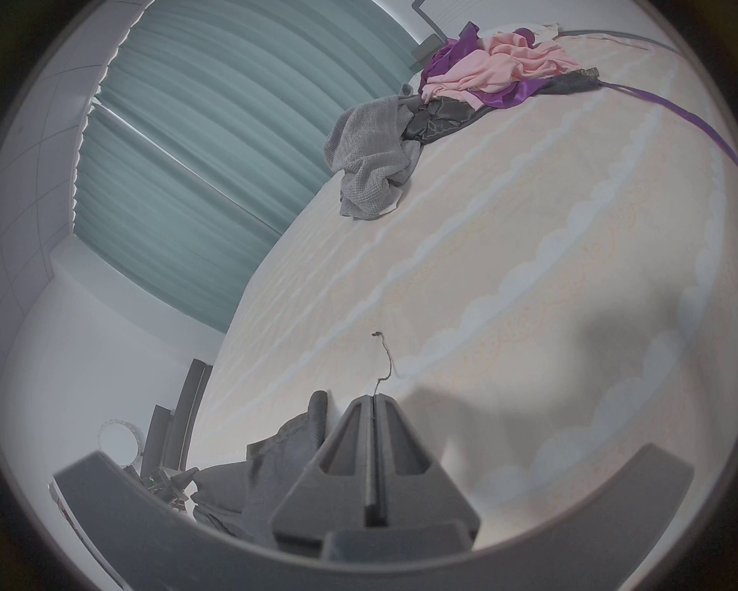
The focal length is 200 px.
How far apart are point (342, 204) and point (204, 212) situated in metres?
1.66

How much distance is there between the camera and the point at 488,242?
119 mm

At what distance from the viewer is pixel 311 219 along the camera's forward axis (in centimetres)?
63.1

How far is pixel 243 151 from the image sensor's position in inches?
40.89

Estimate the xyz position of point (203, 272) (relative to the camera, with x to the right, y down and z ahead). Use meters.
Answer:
(-1.581, -0.217, 1.566)

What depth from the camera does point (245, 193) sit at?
1226 mm

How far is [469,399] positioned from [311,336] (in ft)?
0.59

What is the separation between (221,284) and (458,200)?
2.17 m

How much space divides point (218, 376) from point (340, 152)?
2.423 ft

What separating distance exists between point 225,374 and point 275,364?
376mm

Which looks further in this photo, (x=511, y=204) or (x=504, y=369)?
(x=511, y=204)

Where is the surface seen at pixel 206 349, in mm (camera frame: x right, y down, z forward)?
(-1920, 642, 1909)

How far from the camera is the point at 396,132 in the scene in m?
0.27

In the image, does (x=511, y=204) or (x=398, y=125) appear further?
(x=398, y=125)

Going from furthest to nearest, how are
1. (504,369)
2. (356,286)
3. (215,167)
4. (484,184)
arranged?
(215,167) > (356,286) > (484,184) > (504,369)

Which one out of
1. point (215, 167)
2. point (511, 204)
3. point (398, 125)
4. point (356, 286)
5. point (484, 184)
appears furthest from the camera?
point (215, 167)

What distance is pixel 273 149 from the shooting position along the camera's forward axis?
108.0 centimetres

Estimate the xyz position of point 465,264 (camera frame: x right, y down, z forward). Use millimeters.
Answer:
(65, -21, 125)

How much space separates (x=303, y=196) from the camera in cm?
132.2

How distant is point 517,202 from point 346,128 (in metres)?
0.26

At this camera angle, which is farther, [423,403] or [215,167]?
[215,167]

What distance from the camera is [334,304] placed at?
22.2 cm

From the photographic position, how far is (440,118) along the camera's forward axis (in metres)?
0.25
